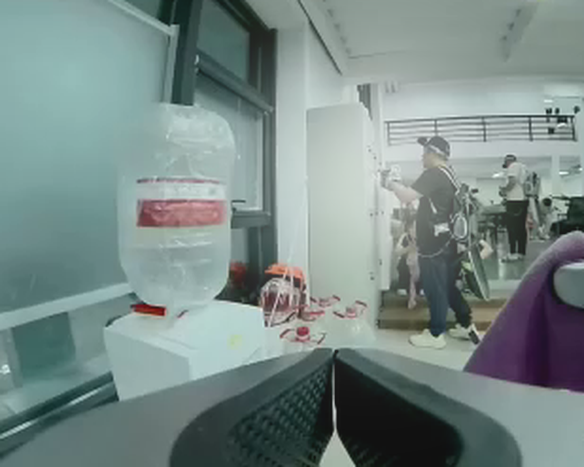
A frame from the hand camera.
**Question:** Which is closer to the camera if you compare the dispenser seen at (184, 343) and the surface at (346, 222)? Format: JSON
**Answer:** {"value": "dispenser seen at (184, 343)"}

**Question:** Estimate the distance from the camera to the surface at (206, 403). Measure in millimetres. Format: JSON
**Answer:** {"value_mm": 70}

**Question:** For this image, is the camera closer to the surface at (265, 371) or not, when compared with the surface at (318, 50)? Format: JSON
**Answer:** {"value": true}

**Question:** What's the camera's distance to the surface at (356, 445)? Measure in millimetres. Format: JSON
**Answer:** {"value_mm": 89}

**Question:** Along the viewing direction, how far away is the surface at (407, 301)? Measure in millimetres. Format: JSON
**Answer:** {"value_mm": 2570}

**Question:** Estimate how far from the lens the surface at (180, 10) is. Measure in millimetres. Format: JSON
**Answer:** {"value_mm": 1176}

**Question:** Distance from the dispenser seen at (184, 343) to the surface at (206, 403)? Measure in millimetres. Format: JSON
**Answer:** {"value_mm": 541}

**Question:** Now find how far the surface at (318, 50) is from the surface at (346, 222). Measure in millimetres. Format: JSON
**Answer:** {"value_mm": 1598}

